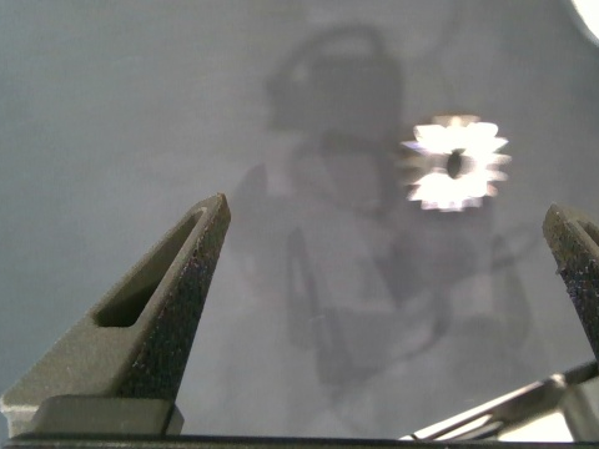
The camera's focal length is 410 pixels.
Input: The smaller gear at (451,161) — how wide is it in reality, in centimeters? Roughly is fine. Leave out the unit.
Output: 5
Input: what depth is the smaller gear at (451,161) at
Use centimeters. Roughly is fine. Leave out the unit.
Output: 20
